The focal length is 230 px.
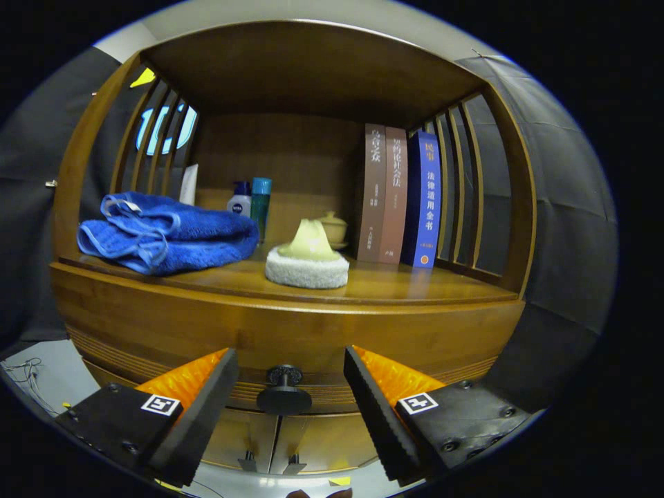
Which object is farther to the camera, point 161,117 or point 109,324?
point 161,117

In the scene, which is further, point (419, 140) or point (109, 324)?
point (419, 140)

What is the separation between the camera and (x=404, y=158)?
340mm

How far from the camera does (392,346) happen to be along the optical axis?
0.489ft

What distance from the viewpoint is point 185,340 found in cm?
12.1

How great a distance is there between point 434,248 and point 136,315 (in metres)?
0.40

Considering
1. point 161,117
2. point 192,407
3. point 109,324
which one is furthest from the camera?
point 161,117

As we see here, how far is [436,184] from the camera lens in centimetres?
33.9

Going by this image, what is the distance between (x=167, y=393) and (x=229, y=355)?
5.2 cm

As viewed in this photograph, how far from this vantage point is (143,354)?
0.11 metres

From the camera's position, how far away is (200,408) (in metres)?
0.06

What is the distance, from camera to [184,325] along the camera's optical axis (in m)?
0.12

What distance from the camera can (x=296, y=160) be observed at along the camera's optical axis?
46.7cm

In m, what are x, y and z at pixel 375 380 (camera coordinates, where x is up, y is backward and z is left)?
(-0.074, -0.095, -0.025)

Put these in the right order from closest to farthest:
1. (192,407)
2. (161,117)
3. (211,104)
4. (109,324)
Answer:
(192,407) → (109,324) → (161,117) → (211,104)

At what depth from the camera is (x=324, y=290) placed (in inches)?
6.78

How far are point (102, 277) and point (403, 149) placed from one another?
0.44 m

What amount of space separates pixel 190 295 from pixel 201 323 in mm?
23

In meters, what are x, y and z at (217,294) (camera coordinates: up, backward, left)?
(-0.036, -0.136, 0.076)

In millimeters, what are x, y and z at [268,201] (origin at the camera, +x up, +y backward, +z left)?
(101, -396, 115)

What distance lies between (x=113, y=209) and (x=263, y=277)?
0.660 ft

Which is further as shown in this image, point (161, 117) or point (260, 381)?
point (161, 117)

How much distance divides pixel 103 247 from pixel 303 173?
0.42 metres
